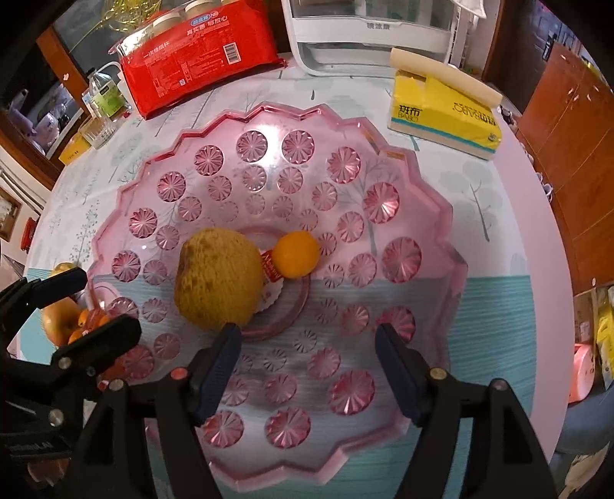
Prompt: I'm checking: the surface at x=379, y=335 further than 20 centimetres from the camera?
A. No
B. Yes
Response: A

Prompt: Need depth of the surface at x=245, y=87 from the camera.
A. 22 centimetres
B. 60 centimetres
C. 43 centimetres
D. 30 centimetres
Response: D

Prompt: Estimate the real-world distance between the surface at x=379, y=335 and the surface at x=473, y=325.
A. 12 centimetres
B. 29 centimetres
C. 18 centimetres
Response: A

